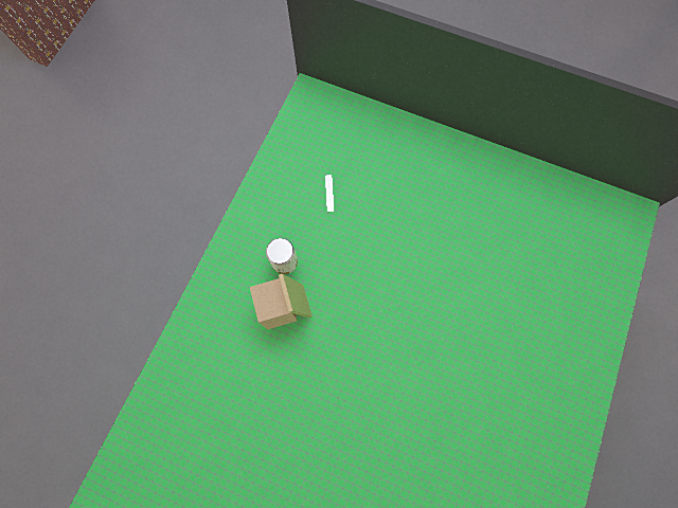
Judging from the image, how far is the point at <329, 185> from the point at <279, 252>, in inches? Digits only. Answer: 11.4
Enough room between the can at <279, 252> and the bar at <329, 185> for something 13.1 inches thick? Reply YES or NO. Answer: NO
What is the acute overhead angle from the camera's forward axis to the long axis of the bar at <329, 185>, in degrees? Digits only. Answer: 3
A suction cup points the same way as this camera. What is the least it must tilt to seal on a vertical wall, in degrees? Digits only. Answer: 74
